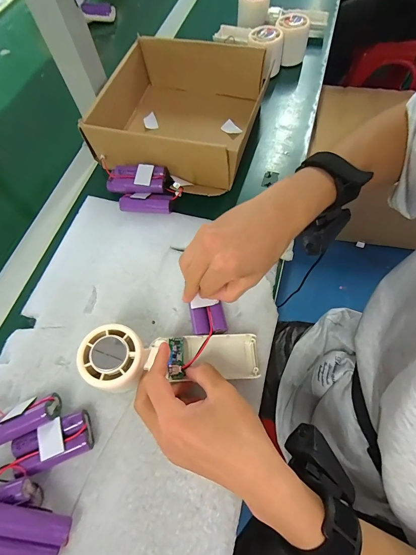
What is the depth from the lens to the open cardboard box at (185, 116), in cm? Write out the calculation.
Edges: (79, 121), (238, 167)
Actual span across the line of sight ≈ 24.0 cm
Span in the image = √((238 − 79)² + (167 − 121)²) = 166 px
Focal length ≈ 290 px
Depth = focal length × actual span / span in the image = 290 × 24.0 / 166 = 41.9 cm
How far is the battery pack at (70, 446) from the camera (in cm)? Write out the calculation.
Edges: (16, 460), (91, 426)
Actual span across the line of sight ≈ 7.6 cm
Span in the image = √((91 − 16)² + (460 − 426)²) = 82 px
Depth = focal length × actual span / span in the image = 290 × 7.6 / 82 = 26.9 cm
